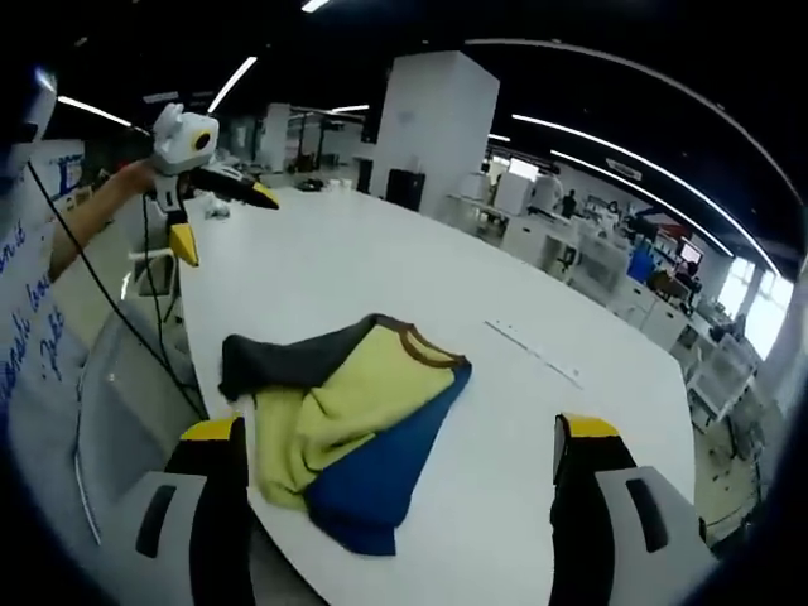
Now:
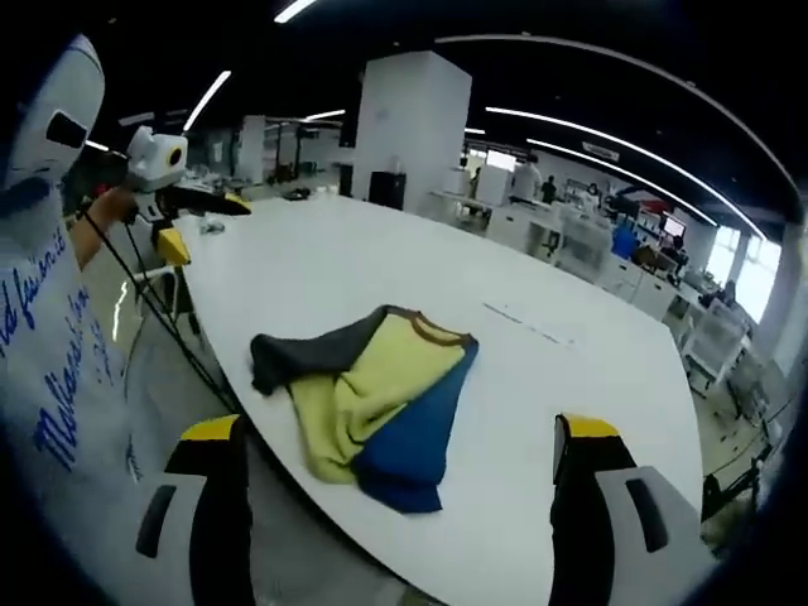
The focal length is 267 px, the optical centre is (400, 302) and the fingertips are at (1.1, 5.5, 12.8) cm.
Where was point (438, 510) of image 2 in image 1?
[392, 556]
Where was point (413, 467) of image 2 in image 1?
[370, 506]
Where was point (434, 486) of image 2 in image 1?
[392, 529]
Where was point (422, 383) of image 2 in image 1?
[399, 409]
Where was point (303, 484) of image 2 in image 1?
[253, 505]
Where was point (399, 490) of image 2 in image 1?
[352, 529]
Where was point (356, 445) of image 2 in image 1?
[311, 473]
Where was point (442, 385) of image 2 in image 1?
[422, 414]
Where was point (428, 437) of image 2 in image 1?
[395, 473]
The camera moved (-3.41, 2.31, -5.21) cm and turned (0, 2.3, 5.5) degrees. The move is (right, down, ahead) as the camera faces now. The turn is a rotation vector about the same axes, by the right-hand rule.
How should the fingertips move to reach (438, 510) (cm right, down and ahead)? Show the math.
Match in image 1: (392, 556)
Lens distortion: too large to triangulate
Estimated depth ≈ 23.4 cm
Right of the camera ≈ 4.4 cm
Down from the camera ≈ 23.8 cm
From the fingertips = (right, down, depth) - fingertips = (4.4, 23.8, 23.4) - (1.1, 5.5, 12.8) = (3.3, 18.3, 10.6) cm
If I closed now, would that point be between the fingertips? no
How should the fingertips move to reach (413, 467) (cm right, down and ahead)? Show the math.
Match in image 1: (370, 506)
Lens distortion: too large to triangulate
Estimated depth ≈ 26.0 cm
Right of the camera ≈ 1.5 cm
Down from the camera ≈ 18.7 cm
From the fingertips = (right, down, depth) - fingertips = (1.5, 18.7, 26.0) - (1.1, 5.5, 12.8) = (0.4, 13.2, 13.2) cm
If I closed now, would that point be between the fingertips? no
